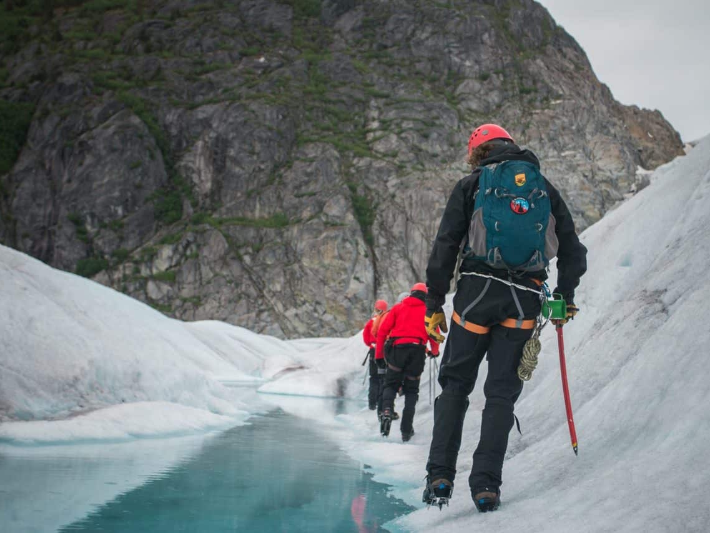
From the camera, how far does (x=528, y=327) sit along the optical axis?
3.67m

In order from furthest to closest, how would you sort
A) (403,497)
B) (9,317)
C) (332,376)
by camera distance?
(332,376) → (9,317) → (403,497)

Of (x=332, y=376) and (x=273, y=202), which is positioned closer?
(x=332, y=376)

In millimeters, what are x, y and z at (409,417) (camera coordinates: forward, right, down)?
(8329, 653, 1816)

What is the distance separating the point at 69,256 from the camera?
67.6 m

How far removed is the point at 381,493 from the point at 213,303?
58511 millimetres

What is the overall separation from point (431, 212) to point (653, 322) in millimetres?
60738

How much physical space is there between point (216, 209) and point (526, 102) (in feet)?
123

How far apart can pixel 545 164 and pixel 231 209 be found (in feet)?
106

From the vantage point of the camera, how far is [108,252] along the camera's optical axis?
66.8 m

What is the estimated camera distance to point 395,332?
8.96m

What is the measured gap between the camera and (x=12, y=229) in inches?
2781

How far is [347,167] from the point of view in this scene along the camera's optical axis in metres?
69.0

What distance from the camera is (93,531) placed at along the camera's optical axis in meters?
3.51

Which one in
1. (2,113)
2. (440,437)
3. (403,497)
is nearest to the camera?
(440,437)

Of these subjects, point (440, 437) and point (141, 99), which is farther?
point (141, 99)

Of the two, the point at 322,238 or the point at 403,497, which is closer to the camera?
the point at 403,497

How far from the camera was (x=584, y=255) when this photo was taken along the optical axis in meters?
4.01

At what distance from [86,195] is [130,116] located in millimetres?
9705

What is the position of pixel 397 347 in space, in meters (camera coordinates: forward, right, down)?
(8.87, 0.54, 1.03)

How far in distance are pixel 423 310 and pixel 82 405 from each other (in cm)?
418

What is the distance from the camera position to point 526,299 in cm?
367

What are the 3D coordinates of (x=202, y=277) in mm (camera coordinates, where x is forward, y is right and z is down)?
(63450, -14014, 971)
